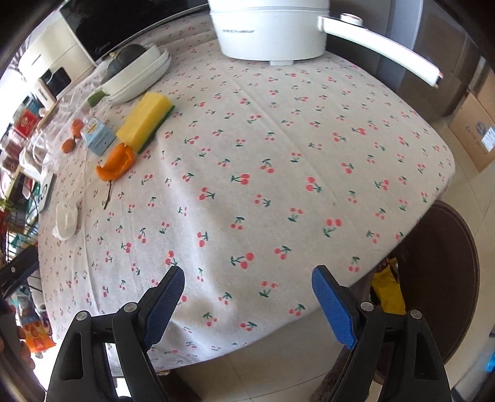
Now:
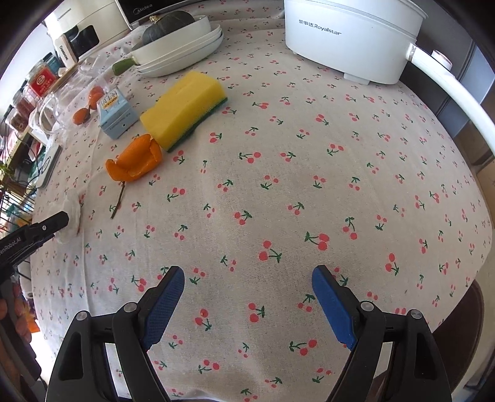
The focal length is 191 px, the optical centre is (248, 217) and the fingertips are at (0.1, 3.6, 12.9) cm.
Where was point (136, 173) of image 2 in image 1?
[118, 172]
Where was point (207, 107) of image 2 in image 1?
[161, 116]
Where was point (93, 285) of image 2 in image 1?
[93, 264]
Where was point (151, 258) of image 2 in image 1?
[133, 225]
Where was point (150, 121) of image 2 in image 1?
[123, 134]
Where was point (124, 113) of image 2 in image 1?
[104, 133]
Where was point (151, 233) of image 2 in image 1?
[132, 209]
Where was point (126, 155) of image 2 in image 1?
[109, 160]
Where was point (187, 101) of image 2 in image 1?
[145, 114]
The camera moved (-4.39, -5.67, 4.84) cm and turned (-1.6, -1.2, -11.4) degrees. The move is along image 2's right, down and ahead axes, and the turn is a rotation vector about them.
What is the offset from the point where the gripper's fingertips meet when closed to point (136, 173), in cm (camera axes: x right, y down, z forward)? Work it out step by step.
Same point in image 1: (118, 172)
Lens distortion: too large to triangulate
Estimated depth ≈ 16.2 cm
Right of the camera ≈ -11.2 cm
Down from the camera ≈ -4.4 cm
From the fingertips = (right, down, depth) - fingertips = (-11.2, -4.4, 16.2) - (0.1, 3.6, 12.9) = (-11.3, -8.0, 3.3) cm
Between the fingers? no
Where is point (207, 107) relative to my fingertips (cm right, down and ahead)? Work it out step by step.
Same point in image 1: (161, 116)
Lens distortion: too large to triangulate
Estimated depth ≈ 16.5 cm
Right of the camera ≈ -4.2 cm
Down from the camera ≈ -11.0 cm
From the fingertips = (right, down, depth) - fingertips = (-4.2, -11.0, 16.5) - (0.1, 3.6, 12.9) = (-4.3, -14.6, 3.6) cm
Between the fingers? no
